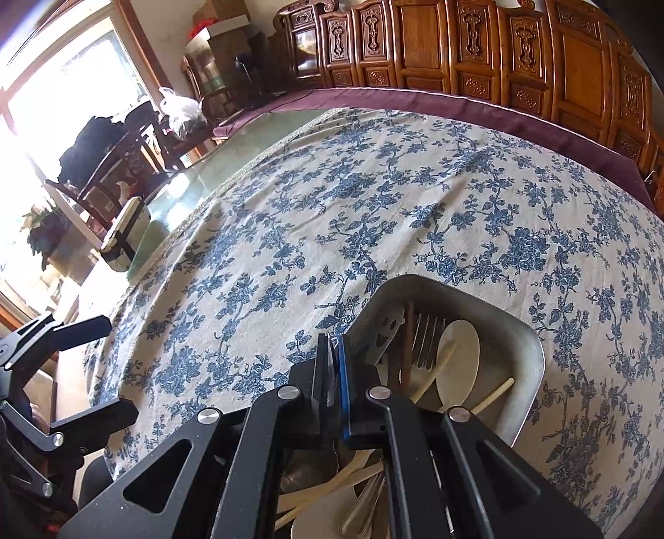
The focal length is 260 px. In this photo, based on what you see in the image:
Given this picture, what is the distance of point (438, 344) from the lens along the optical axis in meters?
0.168

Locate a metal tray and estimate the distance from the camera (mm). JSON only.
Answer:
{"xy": [535, 344], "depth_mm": 113}

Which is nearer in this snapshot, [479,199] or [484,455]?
[484,455]

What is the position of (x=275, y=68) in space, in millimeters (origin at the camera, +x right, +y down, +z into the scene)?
(-365, -1409, 1241)

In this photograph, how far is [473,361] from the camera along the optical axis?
5.96 inches

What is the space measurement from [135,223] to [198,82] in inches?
56.46

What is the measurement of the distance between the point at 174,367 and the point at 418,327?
25.1 cm

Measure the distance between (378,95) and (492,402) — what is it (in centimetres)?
111.5

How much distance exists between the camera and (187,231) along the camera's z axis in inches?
14.83

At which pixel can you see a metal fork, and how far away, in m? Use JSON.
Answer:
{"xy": [423, 344], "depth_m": 0.175}

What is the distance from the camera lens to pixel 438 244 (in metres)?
0.236

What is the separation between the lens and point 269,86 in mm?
1278

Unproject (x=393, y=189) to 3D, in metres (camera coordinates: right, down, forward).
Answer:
(0.079, -0.113, 0.299)

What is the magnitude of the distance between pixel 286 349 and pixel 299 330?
0.81 inches

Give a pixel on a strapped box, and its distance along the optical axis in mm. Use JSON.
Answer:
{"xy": [124, 236], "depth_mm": 376}

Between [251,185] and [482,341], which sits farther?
[251,185]

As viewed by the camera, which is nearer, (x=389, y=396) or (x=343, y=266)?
(x=389, y=396)

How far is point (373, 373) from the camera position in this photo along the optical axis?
9.6 centimetres

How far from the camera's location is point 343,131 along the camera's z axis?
1.420 feet

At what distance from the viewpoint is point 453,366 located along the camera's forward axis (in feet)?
0.511
